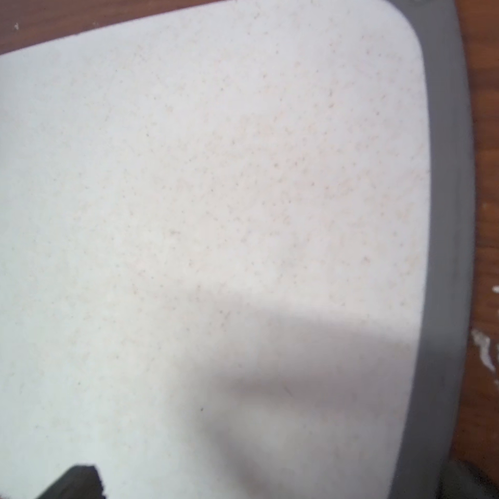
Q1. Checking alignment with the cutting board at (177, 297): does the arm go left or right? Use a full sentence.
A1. To line up with the cutting board at (177, 297), the gripper must shift left.

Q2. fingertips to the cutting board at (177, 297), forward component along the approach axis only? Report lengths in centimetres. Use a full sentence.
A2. Along where the gripper points, the separation between its tips and the cutting board at (177, 297) is 6.0 centimetres.

